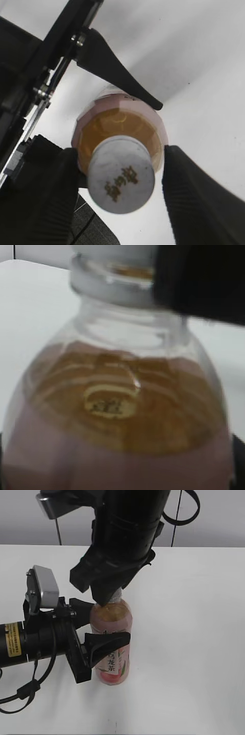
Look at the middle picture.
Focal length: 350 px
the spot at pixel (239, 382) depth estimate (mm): 395
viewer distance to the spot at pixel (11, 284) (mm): 571
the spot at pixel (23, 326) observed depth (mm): 448
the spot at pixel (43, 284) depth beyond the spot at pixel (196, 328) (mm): 90
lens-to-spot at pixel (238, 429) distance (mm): 329
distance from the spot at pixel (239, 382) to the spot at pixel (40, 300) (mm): 306
